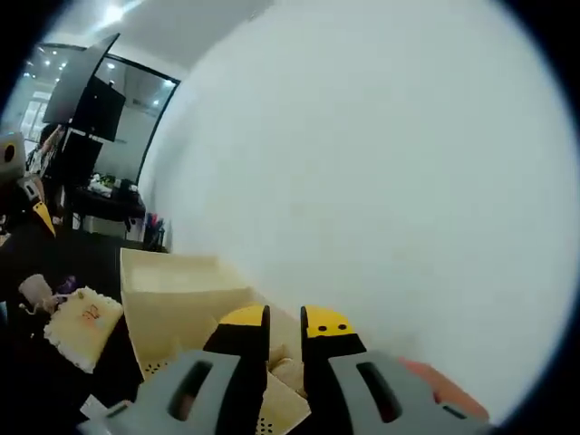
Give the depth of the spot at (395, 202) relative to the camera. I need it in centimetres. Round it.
Close to 20 centimeters.
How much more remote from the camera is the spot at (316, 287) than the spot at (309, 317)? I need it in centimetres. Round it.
15 centimeters, approximately.
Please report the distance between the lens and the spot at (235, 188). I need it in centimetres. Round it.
I'd estimate 40 centimeters.
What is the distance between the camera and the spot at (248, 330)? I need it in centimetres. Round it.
I'd say 7 centimeters.
